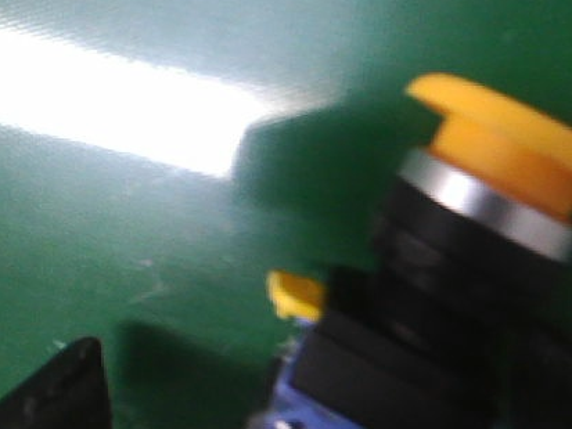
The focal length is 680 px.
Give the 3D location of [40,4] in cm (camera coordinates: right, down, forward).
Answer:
(-4.6, -4.0, 13.0)

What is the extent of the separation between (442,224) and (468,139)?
0.01 meters

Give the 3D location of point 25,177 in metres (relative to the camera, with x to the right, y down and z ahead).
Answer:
(-0.050, -0.007, 0.133)

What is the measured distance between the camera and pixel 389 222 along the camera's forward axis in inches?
4.20

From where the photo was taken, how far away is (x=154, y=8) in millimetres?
128

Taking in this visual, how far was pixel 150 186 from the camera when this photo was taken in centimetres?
13.1

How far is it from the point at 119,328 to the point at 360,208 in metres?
0.05

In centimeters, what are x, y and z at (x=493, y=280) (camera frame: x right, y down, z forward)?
(3.0, 1.0, 10.0)

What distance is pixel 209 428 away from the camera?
0.441 ft

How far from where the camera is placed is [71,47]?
130 mm

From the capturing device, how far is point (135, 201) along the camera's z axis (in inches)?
5.18

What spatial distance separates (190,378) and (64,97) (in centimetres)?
5.9

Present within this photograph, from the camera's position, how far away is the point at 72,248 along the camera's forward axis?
0.13 meters

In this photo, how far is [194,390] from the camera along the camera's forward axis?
0.13 m

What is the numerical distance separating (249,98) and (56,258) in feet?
0.16

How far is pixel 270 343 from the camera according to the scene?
13.2 centimetres

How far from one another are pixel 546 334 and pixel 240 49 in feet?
0.24
